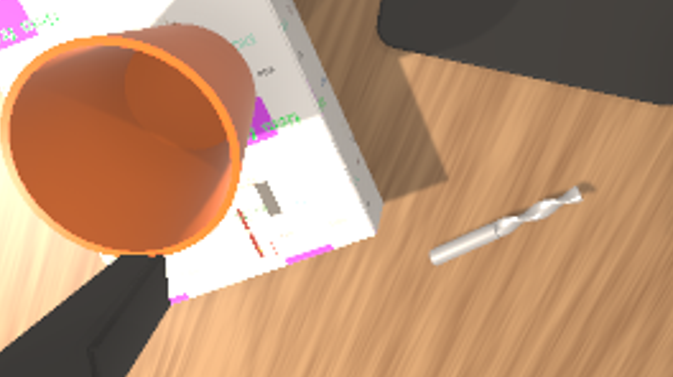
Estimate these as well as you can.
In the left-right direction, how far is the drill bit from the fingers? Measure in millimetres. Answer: From here, 15 millimeters right.
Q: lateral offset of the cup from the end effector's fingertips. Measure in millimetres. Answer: 141 millimeters left, roughly.
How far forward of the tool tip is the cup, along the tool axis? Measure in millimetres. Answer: 198 millimeters in the pointing direction.
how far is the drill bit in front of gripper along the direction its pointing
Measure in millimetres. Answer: 242 millimeters more.
